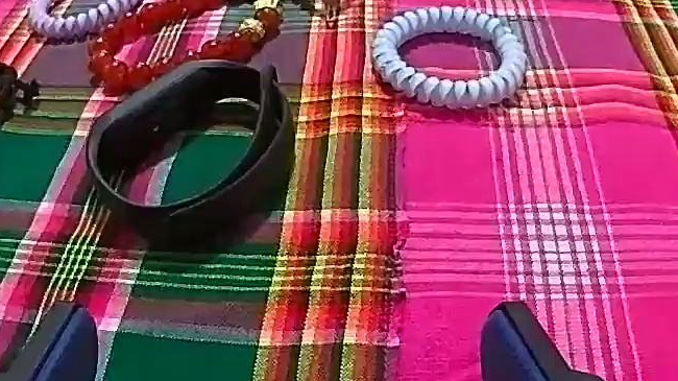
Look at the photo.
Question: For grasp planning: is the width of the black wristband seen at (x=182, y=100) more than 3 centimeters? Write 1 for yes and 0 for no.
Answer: 1

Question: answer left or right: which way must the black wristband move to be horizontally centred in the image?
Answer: right

